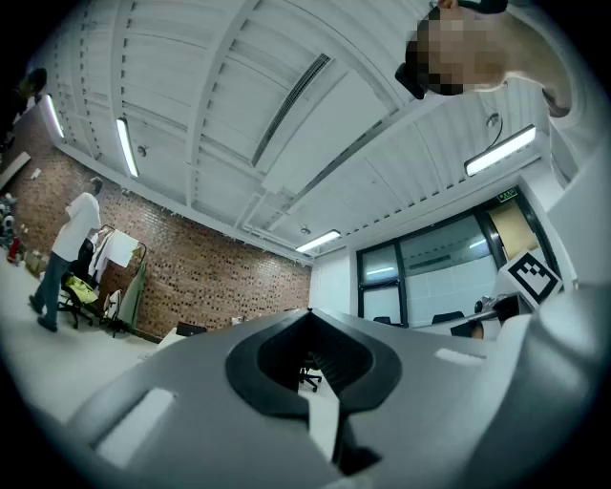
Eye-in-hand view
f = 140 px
Which is closest to the camera between pixel (x=330, y=237) and pixel (x=301, y=289)? The nearer one is pixel (x=330, y=237).
Can you tell how far pixel (x=380, y=265) is from the camera? Somewhere near 2.84 m.
Find the depth of pixel (x=297, y=189). Roughly 1.81 m.
What's the distance between pixel (x=221, y=294) and pixel (x=213, y=317)? Roughly 0.46 m in a straight line.
distance camera pixel (x=221, y=294) I'd say 2.47 m.
Estimate the distance from the camera to pixel (x=400, y=212). The camera is 2.39 m from pixel (x=400, y=212).
How far are pixel (x=380, y=265) and pixel (x=301, y=289) from each other? 2.04 m or so.
From where this photo was taken, how far away is pixel (x=213, y=317)? Somewhere near 2.23 m.
